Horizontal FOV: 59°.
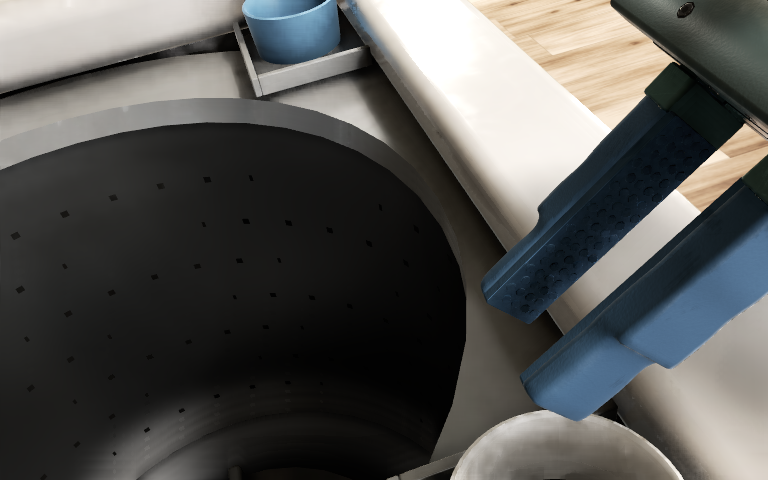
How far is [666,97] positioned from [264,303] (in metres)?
0.574

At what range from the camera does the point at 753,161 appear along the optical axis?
1707mm

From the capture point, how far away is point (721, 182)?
5.467ft

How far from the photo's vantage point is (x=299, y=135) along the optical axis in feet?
1.775

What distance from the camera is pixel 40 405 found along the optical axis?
26.23 inches

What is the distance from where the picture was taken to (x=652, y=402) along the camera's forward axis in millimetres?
230

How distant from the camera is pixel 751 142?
1.764 m

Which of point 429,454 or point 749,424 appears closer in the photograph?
point 749,424

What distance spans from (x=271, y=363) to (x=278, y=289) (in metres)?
0.127

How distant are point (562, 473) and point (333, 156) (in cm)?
34.4

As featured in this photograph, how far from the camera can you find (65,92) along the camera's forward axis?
1.844ft

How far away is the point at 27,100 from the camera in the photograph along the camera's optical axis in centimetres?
56.1

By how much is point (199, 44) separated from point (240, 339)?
31.4 centimetres

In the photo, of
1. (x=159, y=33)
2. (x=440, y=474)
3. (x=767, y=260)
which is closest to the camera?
(x=767, y=260)

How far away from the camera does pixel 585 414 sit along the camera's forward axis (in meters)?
0.181

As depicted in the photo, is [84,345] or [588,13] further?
[588,13]

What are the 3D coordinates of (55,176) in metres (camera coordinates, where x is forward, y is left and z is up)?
(0.572, 0.276, 0.053)

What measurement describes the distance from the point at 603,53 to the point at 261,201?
1.887 metres

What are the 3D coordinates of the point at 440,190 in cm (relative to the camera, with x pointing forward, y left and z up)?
(39.4, -3.3, 2.9)

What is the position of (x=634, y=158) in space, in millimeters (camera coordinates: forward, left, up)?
(183, -67, 22)

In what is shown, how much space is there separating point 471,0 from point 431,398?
228.0 centimetres

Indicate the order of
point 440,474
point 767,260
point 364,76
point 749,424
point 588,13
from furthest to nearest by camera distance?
point 588,13 → point 364,76 → point 440,474 → point 749,424 → point 767,260
